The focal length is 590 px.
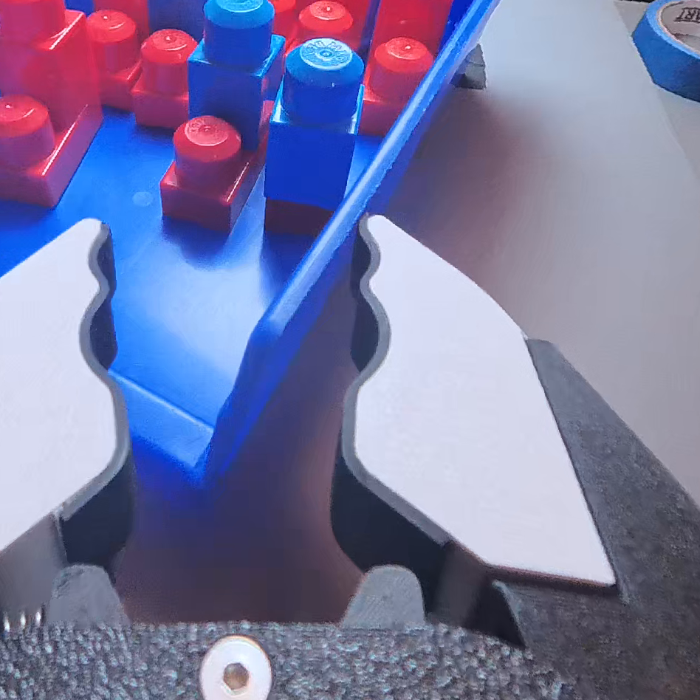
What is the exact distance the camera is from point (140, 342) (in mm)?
210

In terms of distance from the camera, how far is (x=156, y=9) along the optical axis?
24.7 cm

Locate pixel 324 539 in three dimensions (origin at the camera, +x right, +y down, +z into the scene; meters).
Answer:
(-0.011, 0.056, 0.194)

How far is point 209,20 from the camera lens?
199 millimetres

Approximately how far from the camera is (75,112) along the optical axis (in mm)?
233

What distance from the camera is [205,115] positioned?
221mm

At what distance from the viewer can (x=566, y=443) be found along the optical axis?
0.084 meters

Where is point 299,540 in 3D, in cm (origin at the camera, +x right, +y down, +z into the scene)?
(-1.8, 5.6, 19.2)

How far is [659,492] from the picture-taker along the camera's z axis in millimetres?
80

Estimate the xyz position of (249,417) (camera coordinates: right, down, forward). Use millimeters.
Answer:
(-28, 17, 159)

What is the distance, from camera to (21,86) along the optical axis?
212mm

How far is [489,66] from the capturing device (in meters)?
0.340
